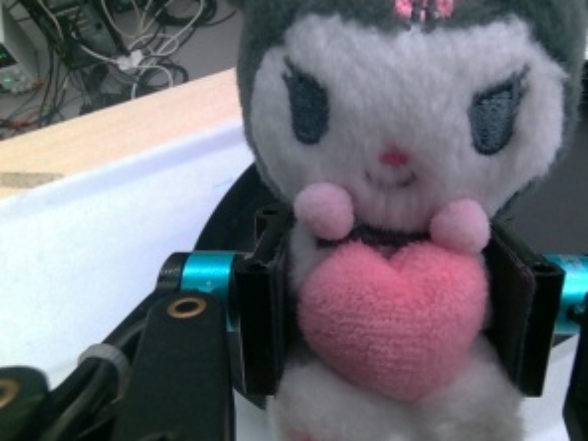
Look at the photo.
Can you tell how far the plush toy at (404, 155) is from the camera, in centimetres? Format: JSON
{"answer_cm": 6.3}
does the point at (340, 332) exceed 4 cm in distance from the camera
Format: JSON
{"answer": true}
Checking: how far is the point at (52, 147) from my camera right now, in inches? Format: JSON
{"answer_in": 13.0}
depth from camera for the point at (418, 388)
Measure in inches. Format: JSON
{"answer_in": 2.7}
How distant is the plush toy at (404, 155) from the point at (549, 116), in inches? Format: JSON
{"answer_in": 0.9}
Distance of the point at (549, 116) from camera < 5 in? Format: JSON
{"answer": true}
